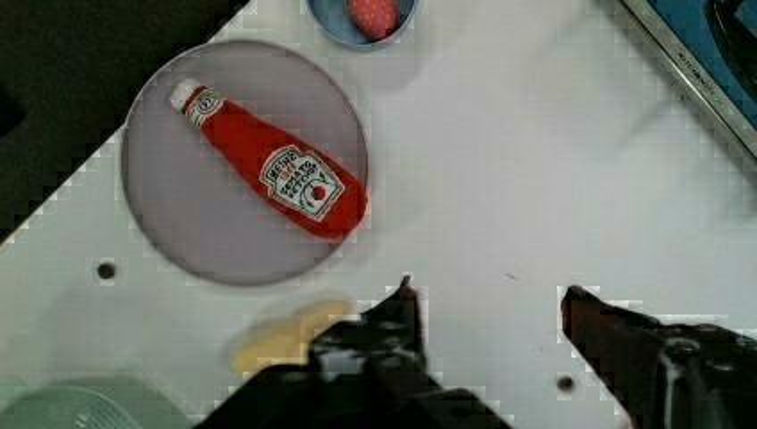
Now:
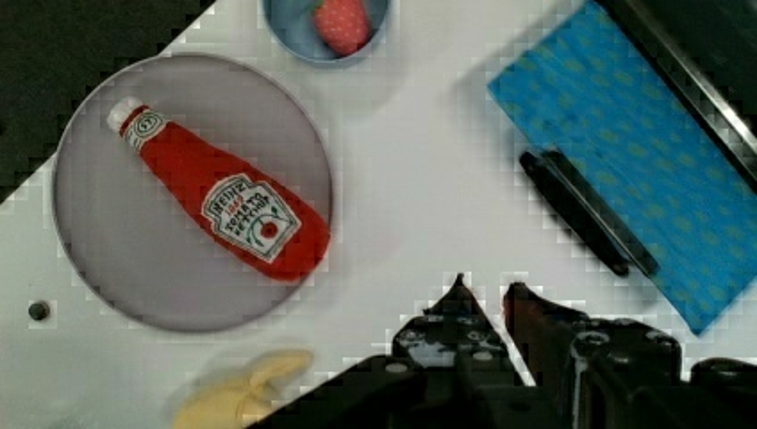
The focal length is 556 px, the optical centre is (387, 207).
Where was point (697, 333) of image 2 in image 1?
hidden
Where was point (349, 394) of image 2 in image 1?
on the gripper
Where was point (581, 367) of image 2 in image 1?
on the gripper
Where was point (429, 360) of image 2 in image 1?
on the gripper
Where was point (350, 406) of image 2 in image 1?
on the gripper
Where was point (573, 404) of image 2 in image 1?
on the gripper
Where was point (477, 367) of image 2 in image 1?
on the gripper
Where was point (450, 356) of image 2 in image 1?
on the gripper
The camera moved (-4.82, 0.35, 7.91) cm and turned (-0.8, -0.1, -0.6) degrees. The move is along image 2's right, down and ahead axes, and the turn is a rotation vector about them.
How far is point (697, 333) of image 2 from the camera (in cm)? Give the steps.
Match in image 1: hidden, so can't triangulate
Estimated depth ≈ 49.9 cm
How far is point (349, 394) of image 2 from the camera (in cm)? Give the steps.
Match in image 1: it moves with the camera, so can't triangulate
Estimated depth ≈ 9.8 cm
